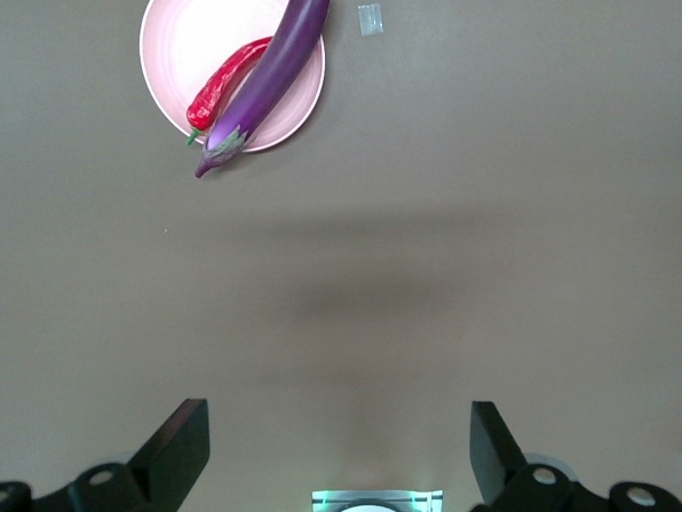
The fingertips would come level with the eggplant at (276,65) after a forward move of 302 millimetres.
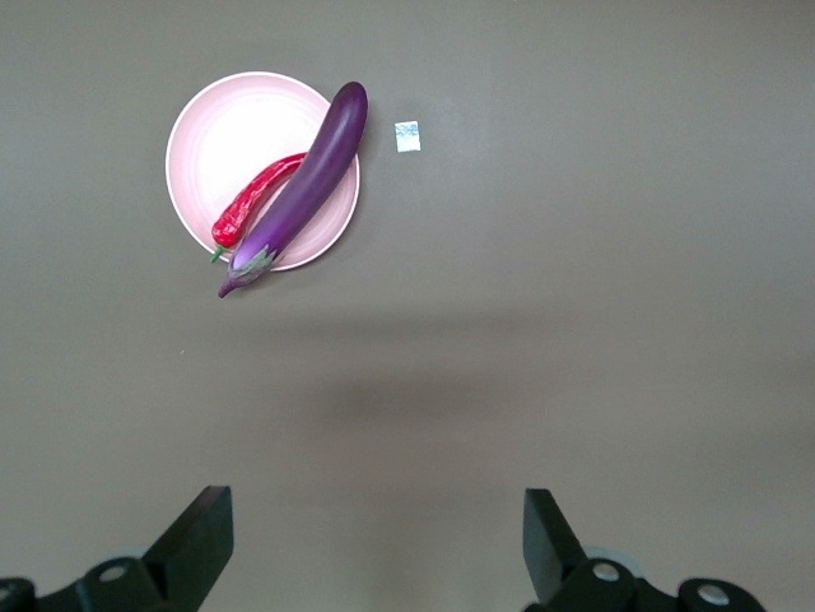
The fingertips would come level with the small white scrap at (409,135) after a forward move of 382 millimetres.
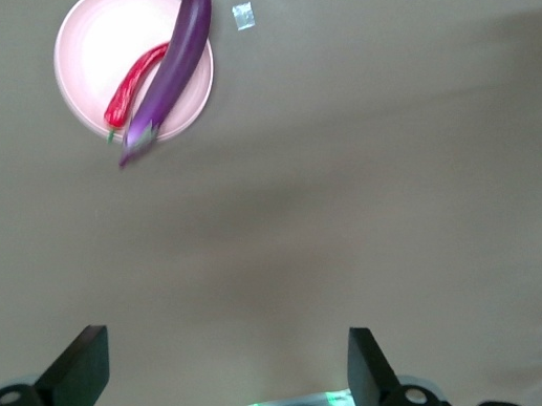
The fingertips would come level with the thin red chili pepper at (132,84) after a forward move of 371 millimetres.
